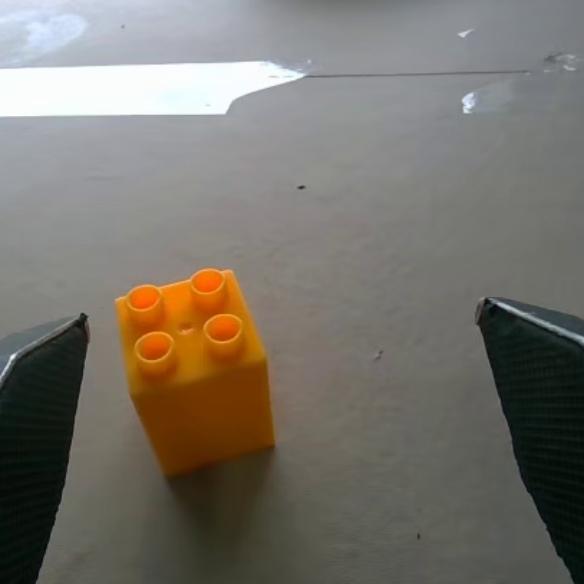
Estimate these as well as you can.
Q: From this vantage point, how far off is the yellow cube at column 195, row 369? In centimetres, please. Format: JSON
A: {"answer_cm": 12.5}
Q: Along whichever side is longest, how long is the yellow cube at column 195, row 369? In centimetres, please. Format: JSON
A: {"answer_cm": 4.8}
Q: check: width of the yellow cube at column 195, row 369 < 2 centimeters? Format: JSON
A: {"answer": false}
